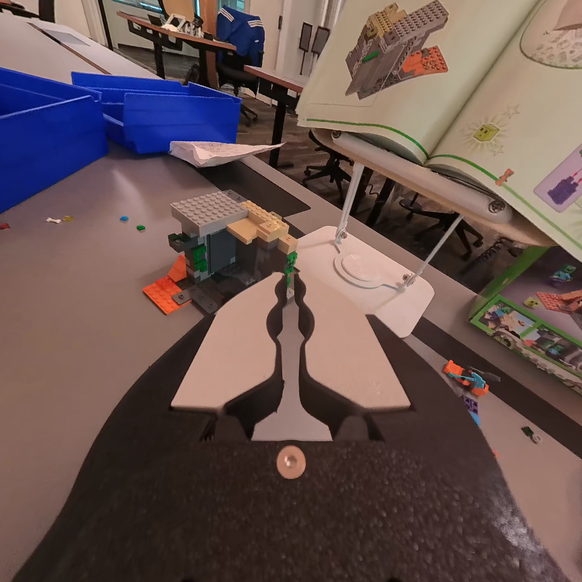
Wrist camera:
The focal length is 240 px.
The surface at column 58, row 209 is less than 30 cm from camera, true? Write 1 for yes and 0 for no. 0
Does the camera see the surface at column 337, row 404 at a greater distance than the surface at column 187, row 313? Write 1 for yes and 0 for no. 0
From this vantage point, how far off is the surface at column 415, row 50? Give it in cm. Roughly 23.2 cm.
Compared to the surface at column 378, row 64, how much farther from the lens is the surface at column 38, row 242? Give it in cm. Roughly 4.9 cm.
Say the depth of the surface at column 244, row 365. Give it in cm. Roughly 7.5 cm.
